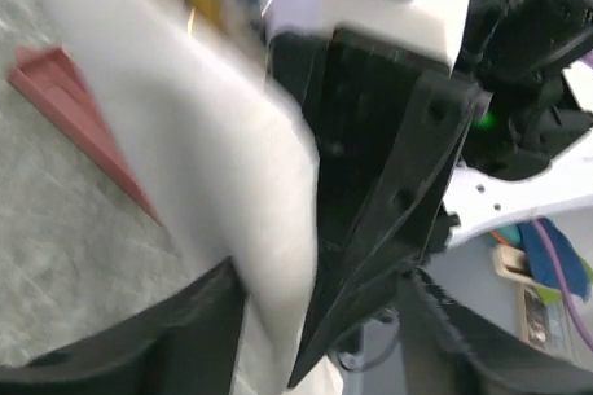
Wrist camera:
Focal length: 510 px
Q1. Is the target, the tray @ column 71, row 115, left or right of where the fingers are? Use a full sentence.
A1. Relative to the end effector, the tray @ column 71, row 115 falls on the left.

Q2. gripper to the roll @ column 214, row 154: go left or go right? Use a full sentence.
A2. The lateral correction needed for the roll @ column 214, row 154 is to the left.

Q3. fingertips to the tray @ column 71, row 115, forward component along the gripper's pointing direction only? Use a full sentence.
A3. Measured along the approach axis, the fingertips are short of the tray @ column 71, row 115 by 235 mm.

